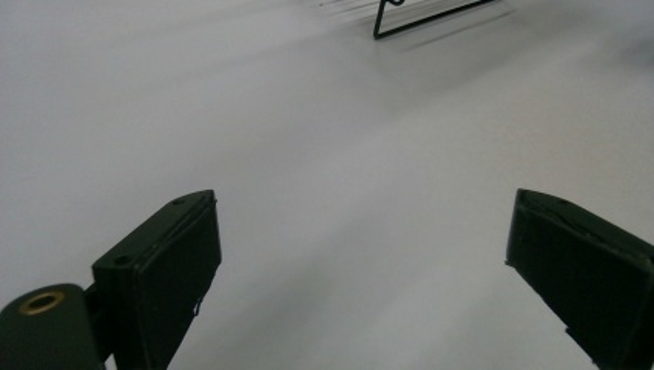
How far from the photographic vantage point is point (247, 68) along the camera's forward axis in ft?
0.789

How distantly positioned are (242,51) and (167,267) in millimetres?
222

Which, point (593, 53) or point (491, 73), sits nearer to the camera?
point (491, 73)

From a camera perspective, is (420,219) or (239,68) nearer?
(420,219)

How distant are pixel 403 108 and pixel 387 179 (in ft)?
0.220

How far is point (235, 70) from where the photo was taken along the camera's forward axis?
0.238m

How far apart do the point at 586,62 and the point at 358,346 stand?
33.3 centimetres

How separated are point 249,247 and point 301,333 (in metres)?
0.047

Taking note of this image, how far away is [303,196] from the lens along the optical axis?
0.181 m

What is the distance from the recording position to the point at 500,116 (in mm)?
243

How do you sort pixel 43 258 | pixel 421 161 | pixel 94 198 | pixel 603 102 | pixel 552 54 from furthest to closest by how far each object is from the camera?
pixel 552 54 → pixel 603 102 → pixel 421 161 → pixel 94 198 → pixel 43 258

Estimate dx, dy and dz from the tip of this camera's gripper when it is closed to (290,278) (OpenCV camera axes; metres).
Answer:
(-0.026, 0.035, 0.039)

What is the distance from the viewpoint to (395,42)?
286mm

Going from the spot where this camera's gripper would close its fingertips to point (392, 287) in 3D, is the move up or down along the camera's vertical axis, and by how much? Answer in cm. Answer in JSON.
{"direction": "down", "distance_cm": 4.0}

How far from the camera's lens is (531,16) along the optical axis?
0.351 metres

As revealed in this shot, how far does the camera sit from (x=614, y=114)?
0.854 feet

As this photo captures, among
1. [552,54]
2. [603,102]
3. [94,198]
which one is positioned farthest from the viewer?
[552,54]

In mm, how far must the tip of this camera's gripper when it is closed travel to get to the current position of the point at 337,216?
63

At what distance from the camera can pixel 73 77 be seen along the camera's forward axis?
0.214 m

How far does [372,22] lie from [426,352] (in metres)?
0.271

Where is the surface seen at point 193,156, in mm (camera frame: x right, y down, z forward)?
(-75, -16, 188)

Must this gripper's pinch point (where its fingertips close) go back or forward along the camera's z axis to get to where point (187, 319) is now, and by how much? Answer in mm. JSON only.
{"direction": "back", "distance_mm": 40}

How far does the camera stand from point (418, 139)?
218 mm

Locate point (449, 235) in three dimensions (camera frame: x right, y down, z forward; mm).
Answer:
(64, 26, 177)

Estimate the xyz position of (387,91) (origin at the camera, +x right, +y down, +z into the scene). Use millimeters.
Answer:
(44, -68, 244)

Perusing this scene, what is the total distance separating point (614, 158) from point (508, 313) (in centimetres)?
15.8
